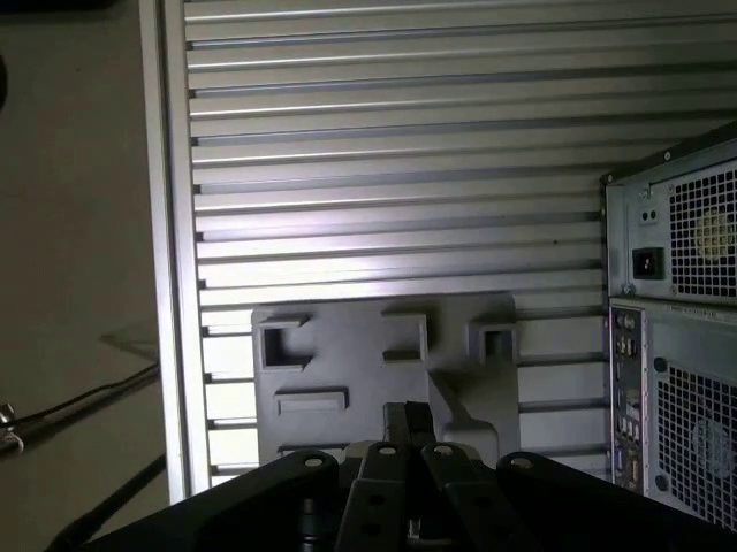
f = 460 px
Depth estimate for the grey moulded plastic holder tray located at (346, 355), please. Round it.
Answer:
15 inches.
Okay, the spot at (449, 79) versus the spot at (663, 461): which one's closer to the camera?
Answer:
The spot at (663, 461).
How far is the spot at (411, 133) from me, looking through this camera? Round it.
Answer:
15 inches.
